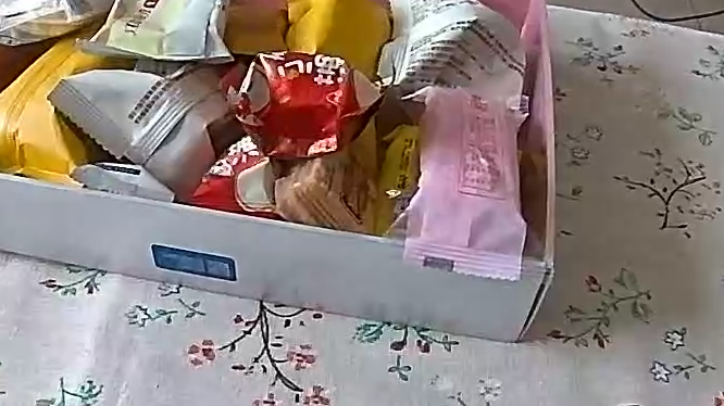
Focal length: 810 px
Question: Rotating the picture 90 degrees counterclockwise, which would sit farther right, the pink wrapped bar or the crinkled red foil packet at (302, 102)?
Answer: The pink wrapped bar

Question: Looking through the camera, which side of the yellow pouch does the pink wrapped bar sit on, right or left?
Answer: Right

Question: A tight bounding box around the yellow pouch must grow to also include the pink wrapped bar. Which side edge has to be pushed outward, the right or left one?
Answer: Right

